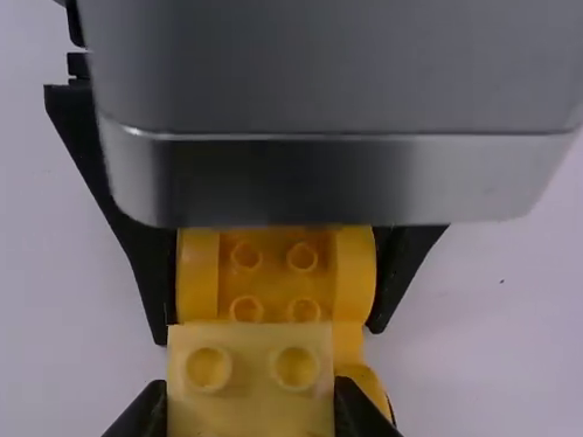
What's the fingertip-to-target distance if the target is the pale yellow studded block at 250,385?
0.3in
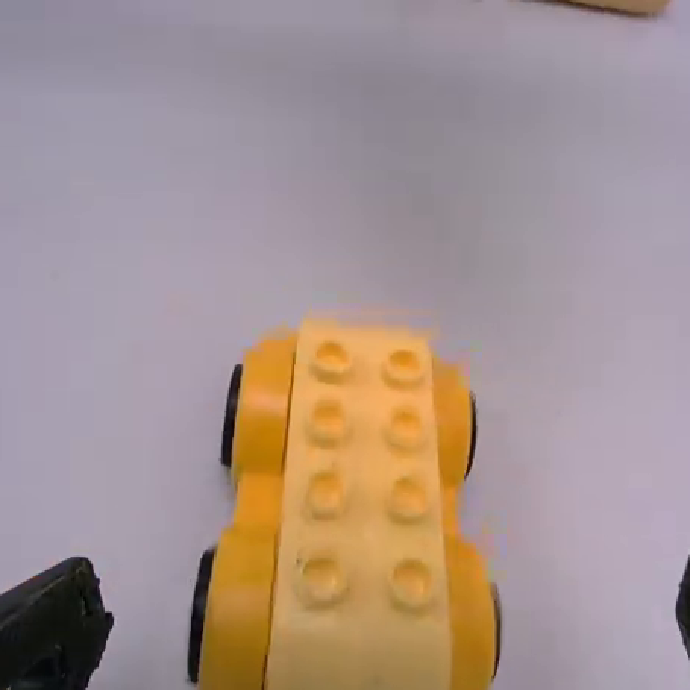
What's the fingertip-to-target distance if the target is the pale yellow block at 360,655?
0.7in
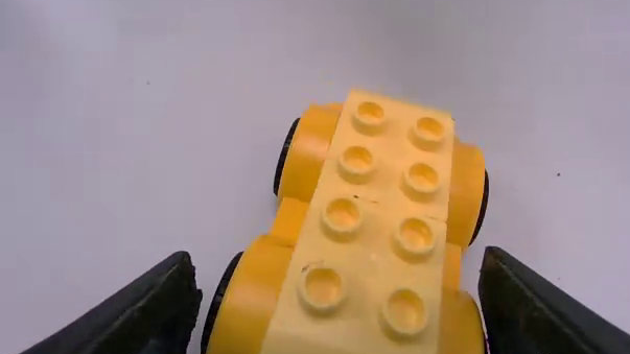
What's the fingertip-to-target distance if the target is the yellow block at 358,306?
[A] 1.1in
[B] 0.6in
B
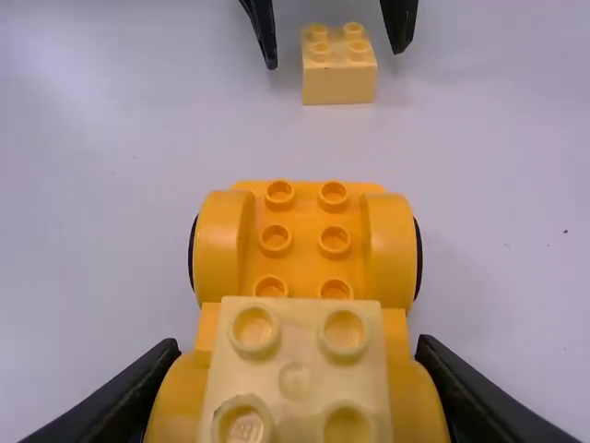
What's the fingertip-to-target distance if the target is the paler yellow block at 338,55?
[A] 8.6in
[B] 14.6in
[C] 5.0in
C
